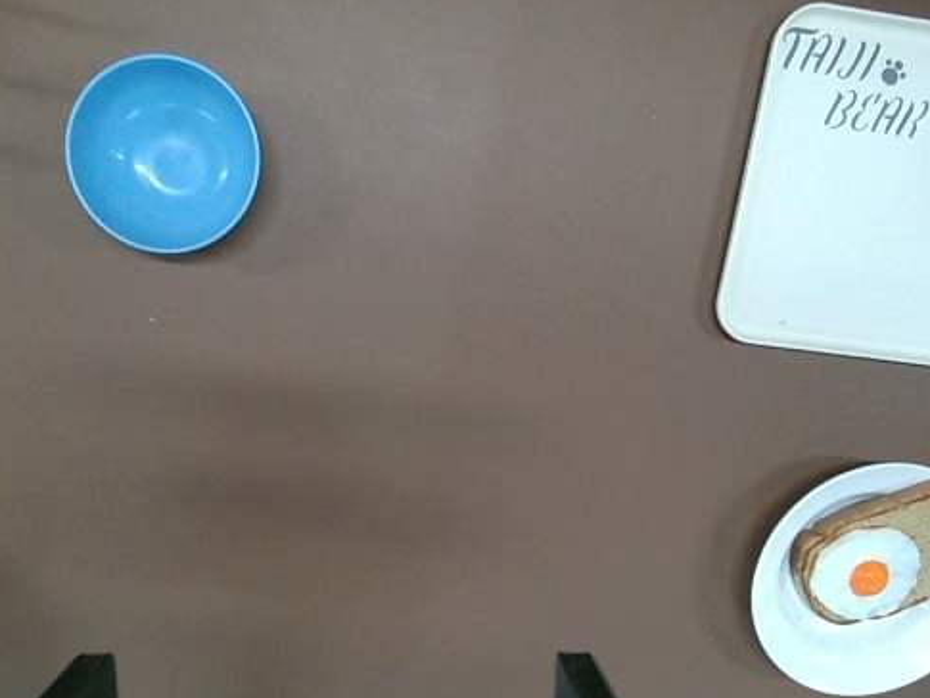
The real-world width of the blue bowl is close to 13.5 centimeters.
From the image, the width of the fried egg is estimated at 9.0 centimeters.
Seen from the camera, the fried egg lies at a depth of 62.7 centimeters.
